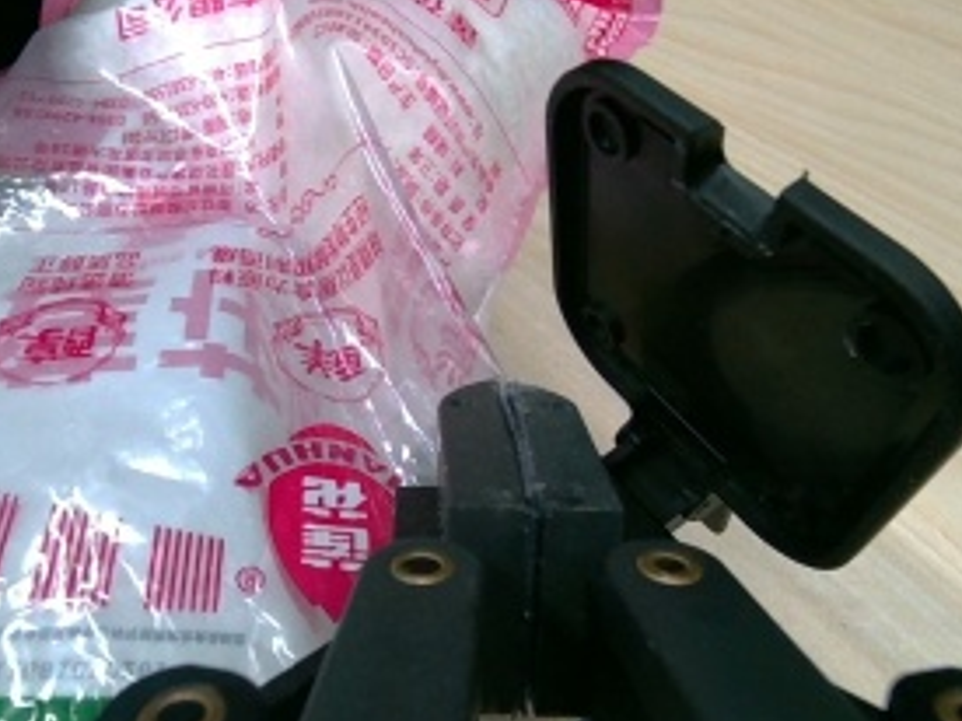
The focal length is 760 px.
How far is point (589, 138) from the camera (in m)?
0.114
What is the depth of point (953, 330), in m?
0.077
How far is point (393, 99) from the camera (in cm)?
14.9
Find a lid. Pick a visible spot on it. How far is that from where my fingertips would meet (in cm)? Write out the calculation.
Where the fingertips would meet: pixel (496, 443), depth ≈ 11.2 cm
Lid: pixel (774, 334), depth ≈ 10.3 cm
Forward = object depth − fingertip depth = 10.3 − 11.2 = -0.9 cm
Right of the fingertips ≈ 3.7 cm
Down from the fingertips ≈ -1.5 cm
Distance = √(forward² + right² + down²) = √((-0.9)² + 3.7² + (-1.5)²) = 4.1 cm
